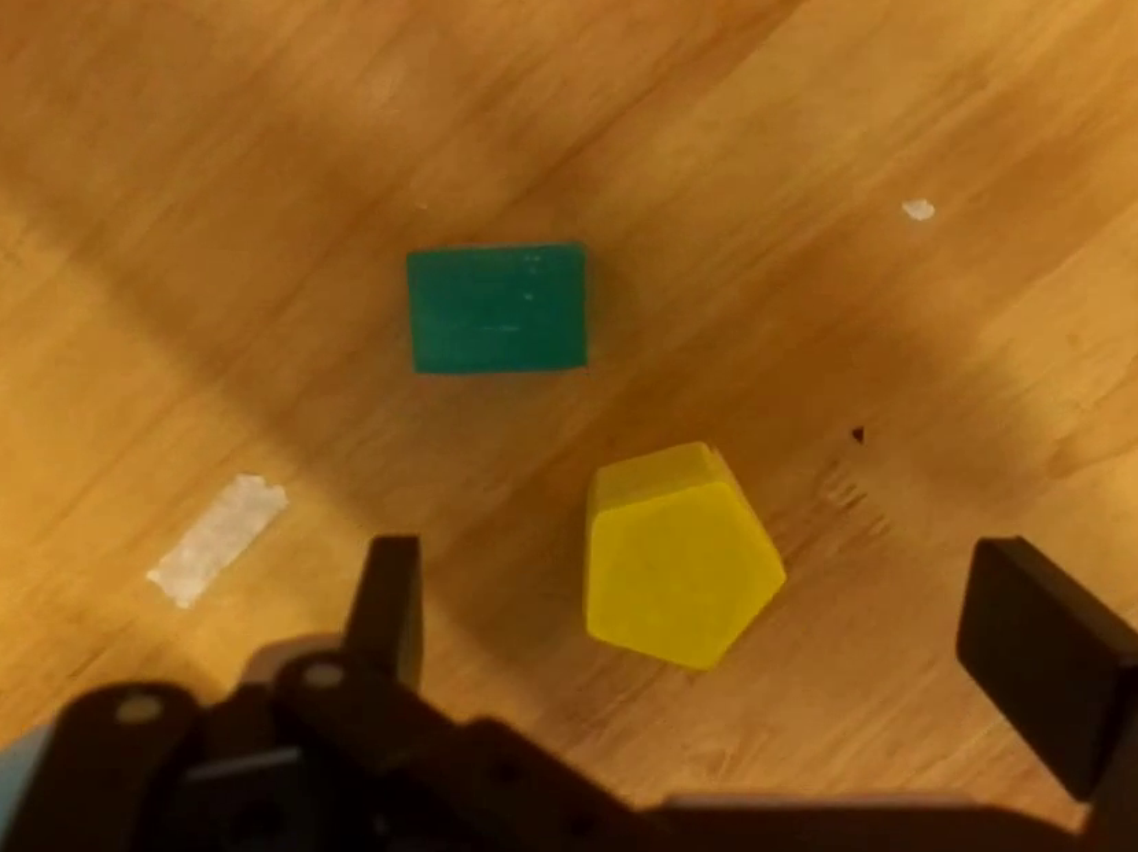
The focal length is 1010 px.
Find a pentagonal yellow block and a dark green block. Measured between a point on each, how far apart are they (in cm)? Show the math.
Pentagonal yellow block: at (684, 571), depth ≈ 19.4 cm
Dark green block: at (498, 310), depth ≈ 19.2 cm
Difference in the image plane ≈ 6.1 cm
Depth difference = 19.4 − 19.2 = 0.2 cm
Straight-line distance = √(difference in the image plane² + depth difference²) = √(6.1² + 0.2²) = 6.1 cm
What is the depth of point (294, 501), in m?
0.242
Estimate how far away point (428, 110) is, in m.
0.217
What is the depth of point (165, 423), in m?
0.240
